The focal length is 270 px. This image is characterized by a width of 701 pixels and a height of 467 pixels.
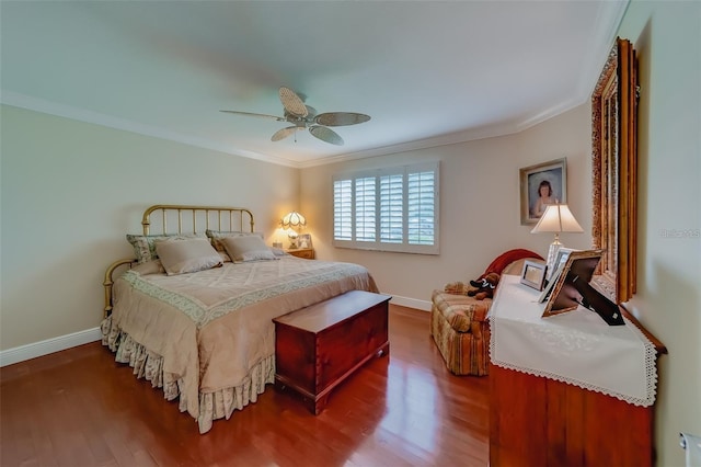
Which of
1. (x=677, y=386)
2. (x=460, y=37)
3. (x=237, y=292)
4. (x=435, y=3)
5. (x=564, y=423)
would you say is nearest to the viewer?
(x=677, y=386)

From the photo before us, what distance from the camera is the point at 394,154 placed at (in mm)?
4125

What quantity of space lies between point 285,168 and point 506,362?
4.60m

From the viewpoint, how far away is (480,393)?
206 centimetres

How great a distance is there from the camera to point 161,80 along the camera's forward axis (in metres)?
2.22

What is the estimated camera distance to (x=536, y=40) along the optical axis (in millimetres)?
1731

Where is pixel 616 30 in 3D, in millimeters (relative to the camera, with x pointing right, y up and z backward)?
(1457, 1115, -1489)

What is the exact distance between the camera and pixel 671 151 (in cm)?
92

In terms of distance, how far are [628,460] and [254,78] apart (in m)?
2.96

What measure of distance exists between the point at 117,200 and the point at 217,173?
1.25 m

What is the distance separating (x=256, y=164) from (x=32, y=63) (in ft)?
8.69

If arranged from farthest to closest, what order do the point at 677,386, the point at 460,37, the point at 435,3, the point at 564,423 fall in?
the point at 460,37 > the point at 435,3 > the point at 564,423 > the point at 677,386

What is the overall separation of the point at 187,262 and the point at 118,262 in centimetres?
91

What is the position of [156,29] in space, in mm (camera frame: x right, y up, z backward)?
(-1171, 1231, -1636)

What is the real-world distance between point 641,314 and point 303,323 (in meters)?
1.78

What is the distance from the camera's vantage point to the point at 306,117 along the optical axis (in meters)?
2.46

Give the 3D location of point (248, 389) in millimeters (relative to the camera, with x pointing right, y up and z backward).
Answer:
(-736, -1122, -1951)

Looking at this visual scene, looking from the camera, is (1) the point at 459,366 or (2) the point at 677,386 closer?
(2) the point at 677,386

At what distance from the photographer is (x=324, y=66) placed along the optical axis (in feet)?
6.62

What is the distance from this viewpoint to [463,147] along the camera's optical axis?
11.6 ft

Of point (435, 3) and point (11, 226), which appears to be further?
point (11, 226)

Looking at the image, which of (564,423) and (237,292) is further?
(237,292)

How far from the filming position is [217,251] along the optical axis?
3.45m
